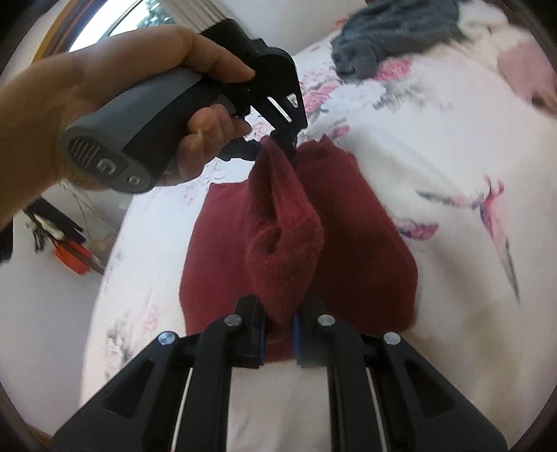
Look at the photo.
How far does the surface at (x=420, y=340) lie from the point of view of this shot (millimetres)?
Somewhere near 112 millimetres.
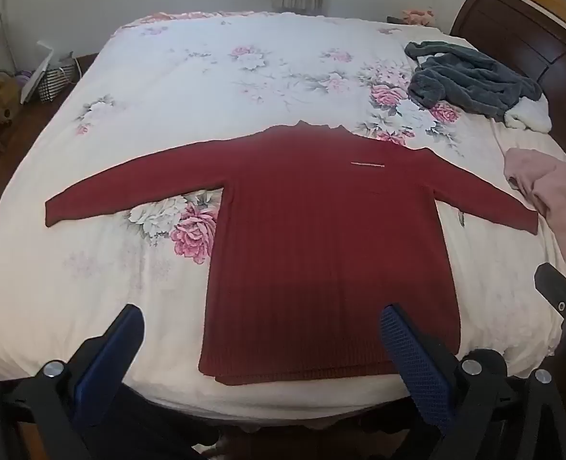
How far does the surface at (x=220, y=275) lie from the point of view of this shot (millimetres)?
Somewhere near 486 millimetres.
